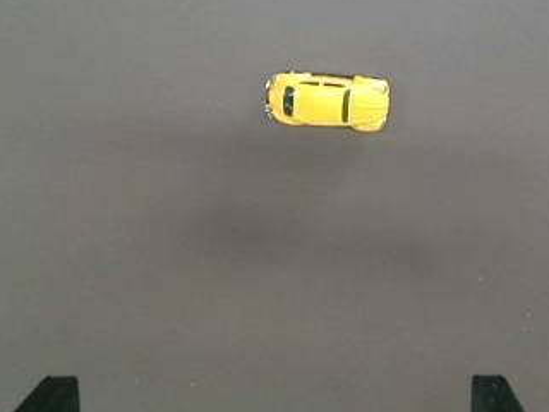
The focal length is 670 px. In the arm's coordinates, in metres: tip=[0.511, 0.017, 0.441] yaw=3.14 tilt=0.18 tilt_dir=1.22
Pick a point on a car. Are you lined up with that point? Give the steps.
Car: at (328, 102)
Spot straight below the gripper: (336, 80)
Offset right in the image ≈ -0.007 m
Offset up in the image ≈ -0.016 m
Image right, in the arm's axes = (cos(yaw), sin(yaw)) = (cos(3.14), sin(3.14)) = (-1.000, 0.002)
Image up, in the arm's axes = (-sin(yaw), cos(yaw)) = (-0.002, -1.000)
Move = offset right × image right + offset up × image up = -0.007 × (-1.000, 0.002) + (-0.016) × (-0.002, -1.000) = (0.007, 0.016) m
New position = tip + move = (0.511, 0.017) + (0.007, 0.016) = (0.518, 0.033) m
Length of the move = √(0.007² + 0.016²) = 0.017 m
Lined up (within 0.02 m)? 0.017 < 0.02, so yes
